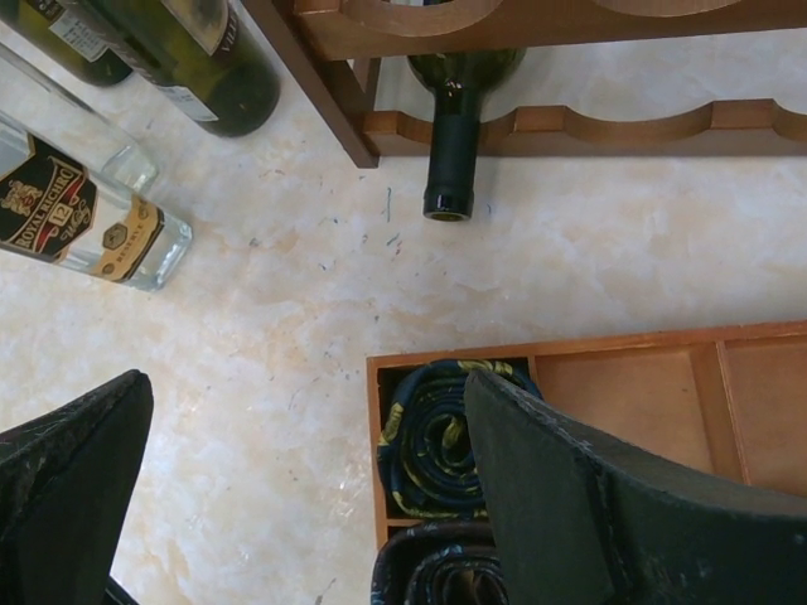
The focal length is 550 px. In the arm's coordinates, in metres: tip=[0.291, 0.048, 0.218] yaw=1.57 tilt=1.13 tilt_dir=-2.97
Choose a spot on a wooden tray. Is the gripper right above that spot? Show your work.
Wooden tray: pixel (733, 397)
Going straight down, the gripper lands at: (401, 407)
Offset right in the image ≈ 0.149 m
Offset up in the image ≈ 0.003 m
Image right, in the arm's axes = (cos(yaw), sin(yaw)) = (cos(1.57), sin(1.57)) = (0.001, 1.000)
Image up, in the arm's axes = (-sin(yaw), cos(yaw)) = (-1.000, 0.001)
Move = offset right · image right + offset up · image up = 0.149 · (0.001, 1.000) + 0.003 · (-1.000, 0.001) = (-0.003, 0.149) m
New position = tip + move = (0.291, 0.048) + (-0.003, 0.149) = (0.288, 0.197) m
Length of the move = √((-0.003)² + 0.149²) = 0.149 m
Lined up (within 0.02 m)? 0.149 ≥ 0.02, so no
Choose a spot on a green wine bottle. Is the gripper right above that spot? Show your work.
Green wine bottle: pixel (64, 38)
Going straight down, the gripper lands at: (401, 407)
Offset right in the image ≈ -0.255 m
Offset up in the image ≈ 0.284 m
Image right, in the arm's axes = (cos(yaw), sin(yaw)) = (cos(1.57), sin(1.57)) = (0.001, 1.000)
Image up, in the arm's axes = (-sin(yaw), cos(yaw)) = (-1.000, 0.001)
Move = offset right · image right + offset up · image up = -0.255 · (0.001, 1.000) + 0.284 · (-1.000, 0.001) = (-0.284, -0.255) m
New position = tip + move = (0.291, 0.048) + (-0.284, -0.255) = (0.007, -0.207) m
Length of the move = √((-0.284)² + (-0.255)²) = 0.382 m
Lined up (within 0.02 m)? 0.382 ≥ 0.02, so no
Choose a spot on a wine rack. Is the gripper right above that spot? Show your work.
Wine rack: pixel (332, 37)
Going straight down, the gripper lands at: (401, 407)
Offset right in the image ≈ -0.015 m
Offset up in the image ≈ 0.166 m
Image right, in the arm's axes = (cos(yaw), sin(yaw)) = (cos(1.57), sin(1.57)) = (0.001, 1.000)
Image up, in the arm's axes = (-sin(yaw), cos(yaw)) = (-1.000, 0.001)
Move = offset right · image right + offset up · image up = -0.015 · (0.001, 1.000) + 0.166 · (-1.000, 0.001) = (-0.166, -0.015) m
New position = tip + move = (0.291, 0.048) + (-0.166, -0.015) = (0.125, 0.033) m
Length of the move = √((-0.166)² + (-0.015)²) = 0.167 m
Lined up (within 0.02 m)? 0.167 ≥ 0.02, so no
